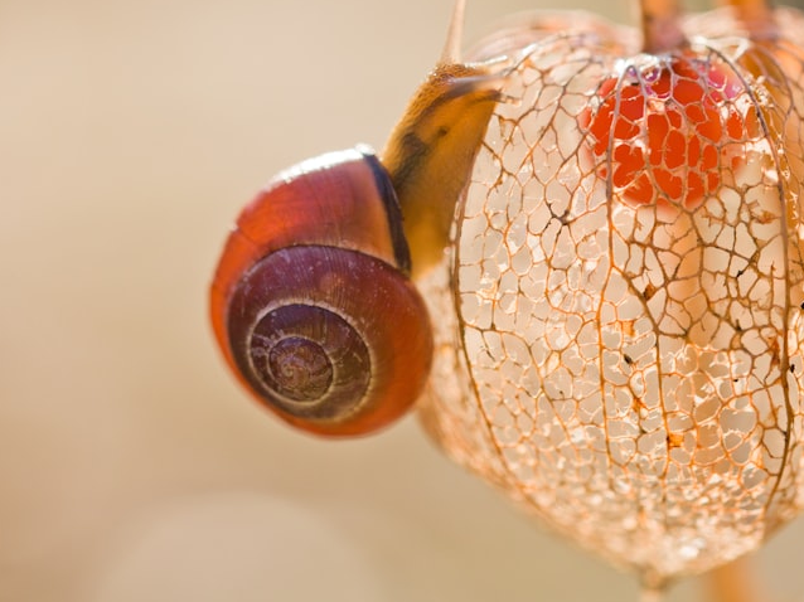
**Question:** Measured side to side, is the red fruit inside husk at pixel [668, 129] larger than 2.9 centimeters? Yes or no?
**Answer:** No

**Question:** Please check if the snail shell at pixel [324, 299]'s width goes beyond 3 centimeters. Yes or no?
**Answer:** No

